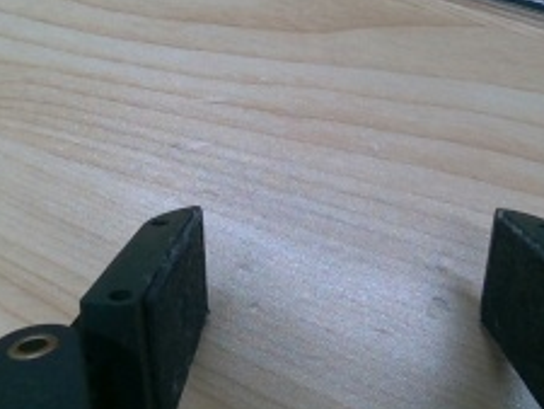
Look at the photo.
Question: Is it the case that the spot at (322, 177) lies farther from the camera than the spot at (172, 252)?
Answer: Yes

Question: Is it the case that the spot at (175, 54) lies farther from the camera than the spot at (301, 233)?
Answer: Yes

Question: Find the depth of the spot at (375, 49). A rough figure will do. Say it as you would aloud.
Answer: Six inches

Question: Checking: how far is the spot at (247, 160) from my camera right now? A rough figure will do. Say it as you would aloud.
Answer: Five inches

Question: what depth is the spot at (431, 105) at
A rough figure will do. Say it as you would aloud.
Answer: Five inches

